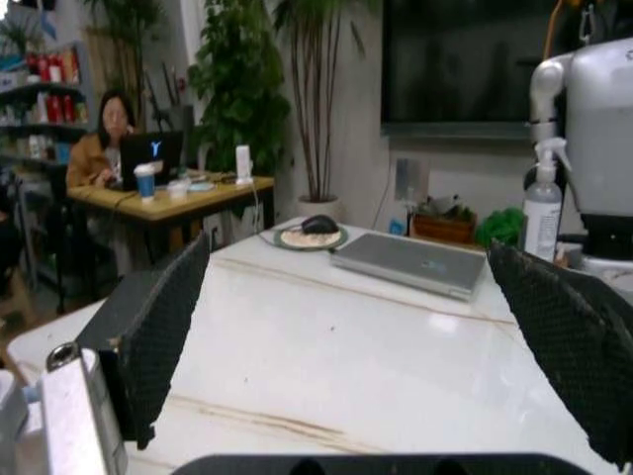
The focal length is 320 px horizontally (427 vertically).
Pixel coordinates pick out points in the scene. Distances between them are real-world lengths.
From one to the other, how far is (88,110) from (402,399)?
112.46 inches

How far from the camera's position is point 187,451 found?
353 millimetres

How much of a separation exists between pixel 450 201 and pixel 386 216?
0.616 metres

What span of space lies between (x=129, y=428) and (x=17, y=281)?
2.984 metres

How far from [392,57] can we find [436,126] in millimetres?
481

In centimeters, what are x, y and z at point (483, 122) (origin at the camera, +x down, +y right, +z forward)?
(-55.5, 106.6, 199.3)

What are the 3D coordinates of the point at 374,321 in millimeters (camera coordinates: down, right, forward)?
(104, 106, 553)

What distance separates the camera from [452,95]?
6.793 ft

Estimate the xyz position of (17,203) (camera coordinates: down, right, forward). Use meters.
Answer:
(-0.215, -2.266, 2.449)

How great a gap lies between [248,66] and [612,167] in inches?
98.08

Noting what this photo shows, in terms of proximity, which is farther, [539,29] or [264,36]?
[264,36]

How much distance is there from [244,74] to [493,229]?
6.721 feet

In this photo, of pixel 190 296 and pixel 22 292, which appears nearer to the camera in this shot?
pixel 190 296

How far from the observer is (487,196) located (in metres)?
2.177

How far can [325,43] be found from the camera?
2.507 m

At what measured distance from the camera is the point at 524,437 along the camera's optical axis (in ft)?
1.143

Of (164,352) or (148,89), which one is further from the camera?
(148,89)

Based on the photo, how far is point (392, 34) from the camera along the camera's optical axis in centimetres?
221.1

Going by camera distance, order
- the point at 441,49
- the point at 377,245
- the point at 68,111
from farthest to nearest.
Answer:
the point at 68,111, the point at 441,49, the point at 377,245

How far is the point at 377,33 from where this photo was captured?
237.3 cm

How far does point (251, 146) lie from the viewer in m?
2.685

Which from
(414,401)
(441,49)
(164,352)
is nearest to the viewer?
(164,352)

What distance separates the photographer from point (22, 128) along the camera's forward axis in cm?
275.7
